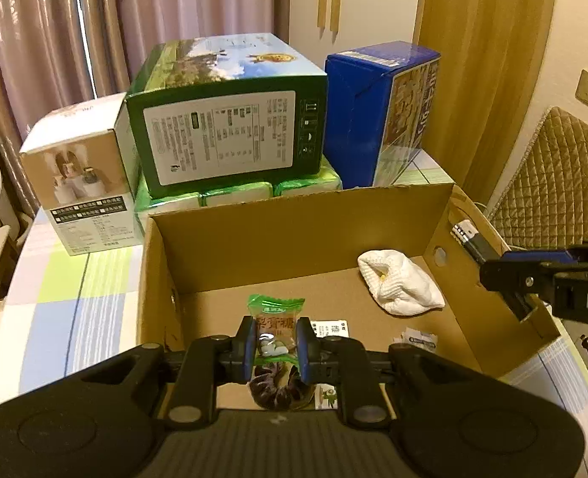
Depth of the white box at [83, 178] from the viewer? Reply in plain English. About 31.1 cm.
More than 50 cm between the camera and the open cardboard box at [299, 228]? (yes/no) no
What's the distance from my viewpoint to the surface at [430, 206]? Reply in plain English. Maybe 34.9 cm.
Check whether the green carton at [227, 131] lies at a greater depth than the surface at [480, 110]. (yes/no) no
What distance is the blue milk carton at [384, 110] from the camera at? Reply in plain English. Estimated at 35.5 cm.
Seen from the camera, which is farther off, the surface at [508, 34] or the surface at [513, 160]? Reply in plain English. The more distant is the surface at [513, 160].
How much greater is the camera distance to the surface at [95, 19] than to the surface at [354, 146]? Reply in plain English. 37.3 cm more distance.
